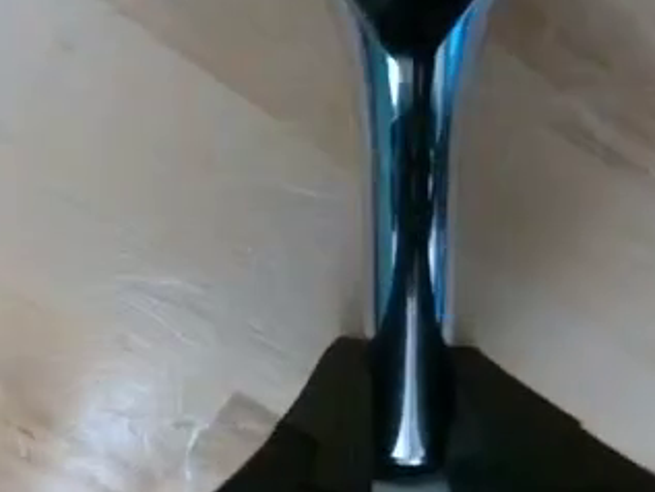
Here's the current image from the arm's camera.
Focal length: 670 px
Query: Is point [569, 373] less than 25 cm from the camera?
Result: yep
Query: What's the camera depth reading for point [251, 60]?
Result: ~8.7 cm
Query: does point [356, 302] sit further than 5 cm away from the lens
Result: yep
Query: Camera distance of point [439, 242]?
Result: ~9.5 cm
